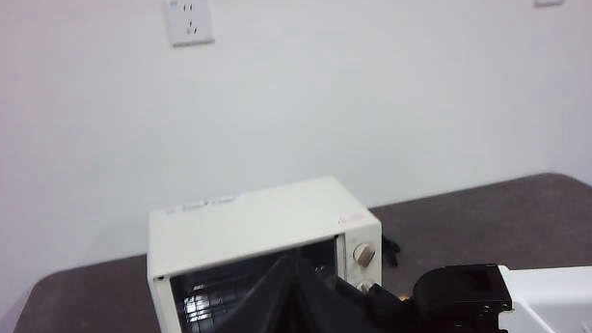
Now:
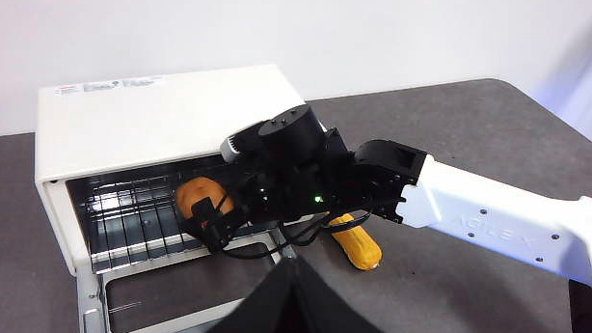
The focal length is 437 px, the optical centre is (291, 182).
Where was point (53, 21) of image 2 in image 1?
[159, 164]
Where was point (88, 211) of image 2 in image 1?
[185, 312]
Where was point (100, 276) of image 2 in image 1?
out of view
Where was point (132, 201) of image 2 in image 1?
[220, 300]
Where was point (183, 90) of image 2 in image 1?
[259, 202]
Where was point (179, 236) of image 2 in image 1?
hidden
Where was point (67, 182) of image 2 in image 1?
[171, 280]
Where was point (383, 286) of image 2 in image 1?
out of view
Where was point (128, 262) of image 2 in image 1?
out of view
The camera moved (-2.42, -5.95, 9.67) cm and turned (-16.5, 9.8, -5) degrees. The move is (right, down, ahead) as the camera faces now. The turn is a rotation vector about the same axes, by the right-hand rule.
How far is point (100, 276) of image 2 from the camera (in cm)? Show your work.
Same point in image 1: out of view, so can't triangulate
Estimated depth: about 57.7 cm
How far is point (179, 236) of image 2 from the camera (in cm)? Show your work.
Same point in image 1: hidden, so can't triangulate
Estimated depth: about 64.0 cm
